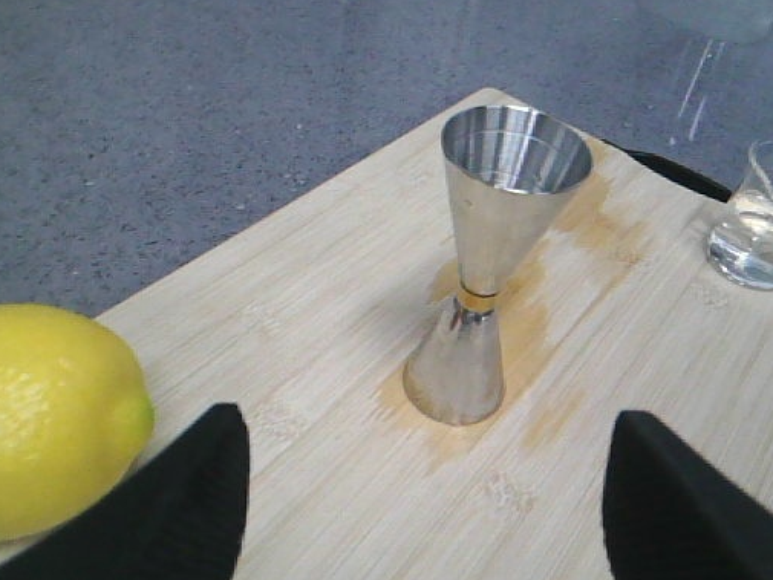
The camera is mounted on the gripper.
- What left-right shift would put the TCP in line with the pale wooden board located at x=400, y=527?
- 0.9 cm left.
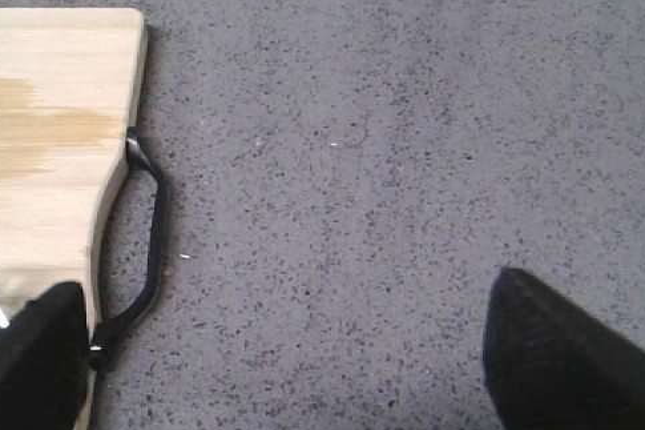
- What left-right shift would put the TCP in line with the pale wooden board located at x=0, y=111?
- 13.8 cm left.
